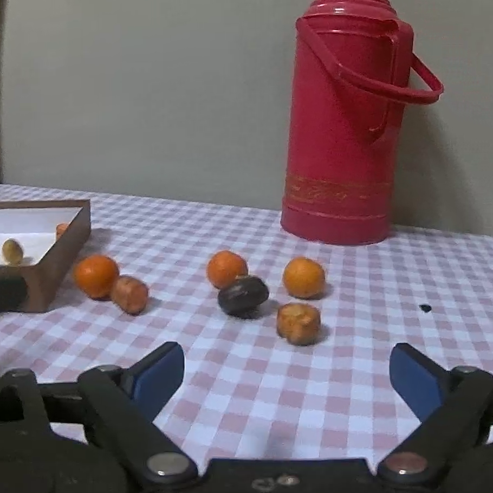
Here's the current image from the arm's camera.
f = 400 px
Question: Would moving the gripper leftward in the image take it from the dark fruit seen at column 242, row 297 toward the tall red thermos flask?
Answer: No

Question: Suppose a tracker confused the two and placed the dark fruit seen at column 242, row 297 at the tall red thermos flask's location. In the image, is its error toward the left or right?
Answer: Right

Question: Trimming the image from the top edge downward, which of the tall red thermos flask or the dark fruit seen at column 242, row 297 stays visible longer?
Answer: The dark fruit

Question: Would it be incorrect to say the dark fruit seen at column 242, row 297 sits farther from the lens than the tall red thermos flask?
Answer: Yes

Question: With fake shallow focus locked on the nearest part of the scene, which of the tall red thermos flask or the brownish-orange fruit seen at column 298, row 323 would look crisper?
Answer: The brownish-orange fruit

